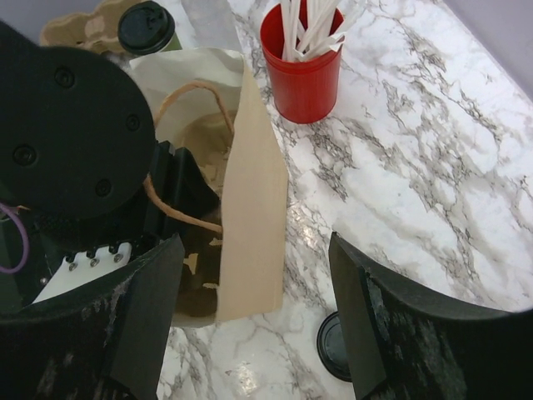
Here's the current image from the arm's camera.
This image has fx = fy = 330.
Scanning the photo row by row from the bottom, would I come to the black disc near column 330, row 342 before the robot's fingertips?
yes
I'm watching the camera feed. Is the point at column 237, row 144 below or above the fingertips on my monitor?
above
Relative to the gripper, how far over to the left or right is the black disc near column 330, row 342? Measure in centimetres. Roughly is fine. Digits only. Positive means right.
+9
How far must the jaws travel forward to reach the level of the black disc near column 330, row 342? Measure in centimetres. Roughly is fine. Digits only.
6
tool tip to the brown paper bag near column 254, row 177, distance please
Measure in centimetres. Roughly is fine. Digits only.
16
